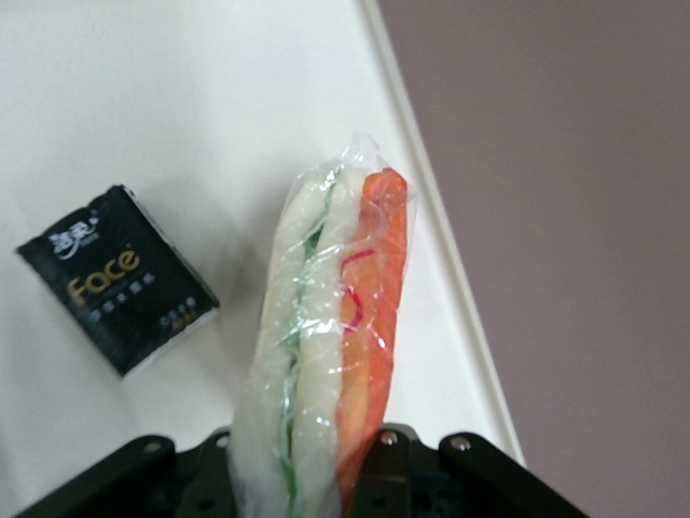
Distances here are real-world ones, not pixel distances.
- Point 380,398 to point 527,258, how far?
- 19.1 cm
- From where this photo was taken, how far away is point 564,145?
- 28.5 cm
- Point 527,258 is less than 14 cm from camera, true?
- nope
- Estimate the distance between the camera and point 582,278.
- 28.1 cm
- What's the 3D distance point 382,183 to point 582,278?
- 18.8 cm
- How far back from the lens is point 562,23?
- 29.0 cm
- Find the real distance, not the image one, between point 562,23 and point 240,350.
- 30.8 cm
